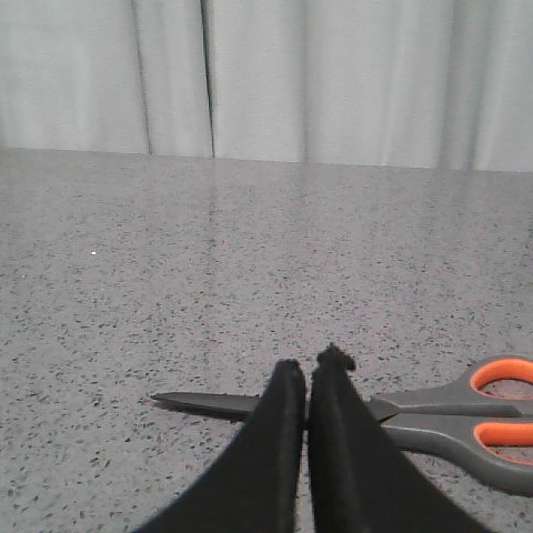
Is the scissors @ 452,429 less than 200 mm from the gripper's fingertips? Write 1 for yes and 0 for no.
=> 1
